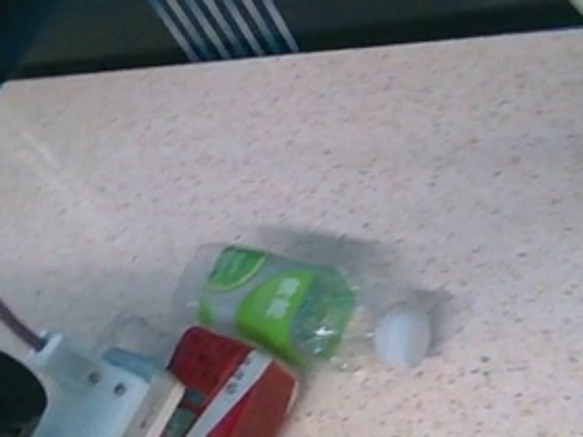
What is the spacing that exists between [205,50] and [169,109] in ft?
0.22

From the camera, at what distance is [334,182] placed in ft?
1.93

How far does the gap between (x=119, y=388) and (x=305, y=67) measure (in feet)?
1.19

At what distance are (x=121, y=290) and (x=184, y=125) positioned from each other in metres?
0.16

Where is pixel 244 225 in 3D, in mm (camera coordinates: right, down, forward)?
(-35, 6, 603)

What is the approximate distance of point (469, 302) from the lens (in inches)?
18.97

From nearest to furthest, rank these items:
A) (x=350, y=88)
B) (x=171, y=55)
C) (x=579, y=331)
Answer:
(x=579, y=331) < (x=350, y=88) < (x=171, y=55)

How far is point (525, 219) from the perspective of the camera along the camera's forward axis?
49.7cm

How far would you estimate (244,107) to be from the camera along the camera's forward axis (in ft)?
2.24

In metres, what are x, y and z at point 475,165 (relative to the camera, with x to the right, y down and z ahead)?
(0.121, -0.035, 0.539)

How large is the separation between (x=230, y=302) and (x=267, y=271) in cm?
2.9

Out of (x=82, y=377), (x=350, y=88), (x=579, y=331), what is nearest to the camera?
(x=82, y=377)

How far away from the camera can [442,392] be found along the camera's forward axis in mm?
457

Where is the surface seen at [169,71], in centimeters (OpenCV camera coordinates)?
(-11.3, -13.5, 76.1)

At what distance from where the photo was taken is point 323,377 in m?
0.50

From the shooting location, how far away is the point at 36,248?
69.9 cm

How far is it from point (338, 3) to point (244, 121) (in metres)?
0.12

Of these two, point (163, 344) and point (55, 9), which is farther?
point (55, 9)

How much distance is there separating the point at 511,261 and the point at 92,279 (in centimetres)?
33.0

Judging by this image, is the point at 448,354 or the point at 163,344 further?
the point at 163,344

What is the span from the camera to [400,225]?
21.16 inches

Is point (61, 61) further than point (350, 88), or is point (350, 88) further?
point (61, 61)

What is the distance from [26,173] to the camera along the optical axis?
771 mm
